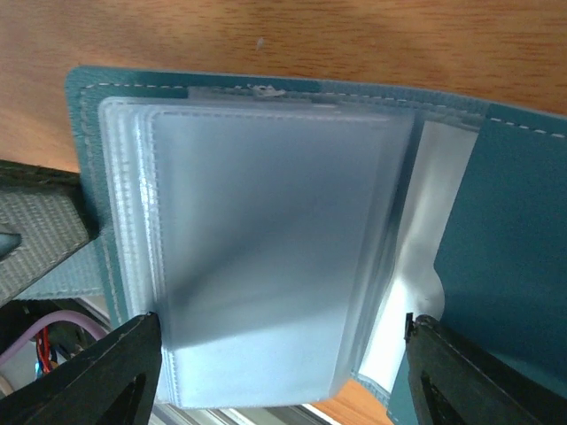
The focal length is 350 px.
Find the depth of point (512, 110). Answer in a sentence.
The camera is 6.9 centimeters from point (512, 110).
Give an estimate of the distance between point (350, 328) and point (432, 60). Tell me briefly.
About 7.6 centimeters, straight-line.
how far away is point (321, 246) from the camera in this shot
Tell me briefly.
Roughly 8.8 centimeters.
